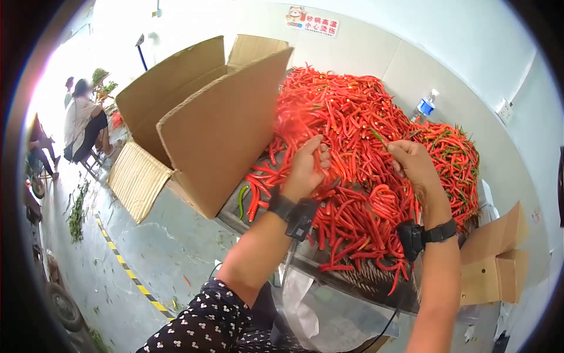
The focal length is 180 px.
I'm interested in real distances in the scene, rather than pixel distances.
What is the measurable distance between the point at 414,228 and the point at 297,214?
0.201 meters

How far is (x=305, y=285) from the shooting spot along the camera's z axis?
1.222ft

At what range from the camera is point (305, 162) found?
0.342m

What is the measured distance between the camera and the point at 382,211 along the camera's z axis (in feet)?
1.317

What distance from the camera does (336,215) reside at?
14.44 inches

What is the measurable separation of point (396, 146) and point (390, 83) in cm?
82.8

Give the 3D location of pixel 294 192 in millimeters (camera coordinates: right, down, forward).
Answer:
(-8, 10, 339)

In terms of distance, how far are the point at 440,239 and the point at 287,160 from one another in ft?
1.146

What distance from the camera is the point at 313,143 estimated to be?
0.361 meters

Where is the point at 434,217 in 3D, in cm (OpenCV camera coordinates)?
(21.4, 4.8, 22.2)

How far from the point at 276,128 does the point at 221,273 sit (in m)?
0.366

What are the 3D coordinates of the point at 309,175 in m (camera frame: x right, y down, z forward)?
(0.021, -0.021, 0.343)

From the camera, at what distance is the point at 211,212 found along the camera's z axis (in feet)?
1.043

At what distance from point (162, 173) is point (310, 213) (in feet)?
0.759

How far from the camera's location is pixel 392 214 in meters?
0.397

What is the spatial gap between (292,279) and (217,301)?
211 millimetres

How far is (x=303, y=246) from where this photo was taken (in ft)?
1.134

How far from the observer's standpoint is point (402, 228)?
258mm
